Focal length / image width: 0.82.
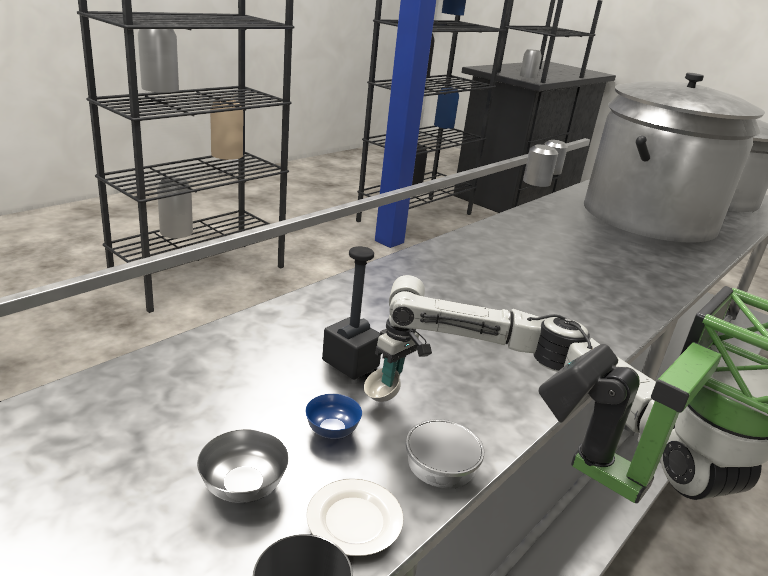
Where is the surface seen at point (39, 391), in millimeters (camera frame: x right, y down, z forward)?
(-766, 230, 1402)

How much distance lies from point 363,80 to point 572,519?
5.223 m

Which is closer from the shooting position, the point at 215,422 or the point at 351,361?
the point at 215,422

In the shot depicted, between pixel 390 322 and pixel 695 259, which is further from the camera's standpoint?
pixel 695 259

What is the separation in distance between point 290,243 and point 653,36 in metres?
3.678

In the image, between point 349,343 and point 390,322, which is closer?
point 390,322

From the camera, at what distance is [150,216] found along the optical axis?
4540 mm

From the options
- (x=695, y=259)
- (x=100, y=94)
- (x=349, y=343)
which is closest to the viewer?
(x=349, y=343)

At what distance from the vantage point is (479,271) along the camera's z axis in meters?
2.197

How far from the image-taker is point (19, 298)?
65.23 inches

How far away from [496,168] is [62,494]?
102.71 inches

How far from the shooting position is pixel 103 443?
128.3cm

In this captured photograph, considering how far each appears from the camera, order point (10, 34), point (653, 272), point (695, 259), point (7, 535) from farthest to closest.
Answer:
point (10, 34) > point (695, 259) > point (653, 272) > point (7, 535)

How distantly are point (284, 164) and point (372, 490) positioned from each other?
9.139 ft

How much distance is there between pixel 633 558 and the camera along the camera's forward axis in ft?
7.527

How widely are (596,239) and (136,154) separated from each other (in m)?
2.133

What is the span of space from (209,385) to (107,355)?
180.2 cm

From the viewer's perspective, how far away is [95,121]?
3200 mm

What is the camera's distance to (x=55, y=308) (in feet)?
10.977

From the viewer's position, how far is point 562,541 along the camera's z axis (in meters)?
2.009

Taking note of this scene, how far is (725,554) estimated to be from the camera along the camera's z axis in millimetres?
2356

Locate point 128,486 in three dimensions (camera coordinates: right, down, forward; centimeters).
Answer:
(-48.3, 37.5, 119.2)

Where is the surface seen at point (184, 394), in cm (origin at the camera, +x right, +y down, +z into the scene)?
(-45.7, 24.4, 144.6)
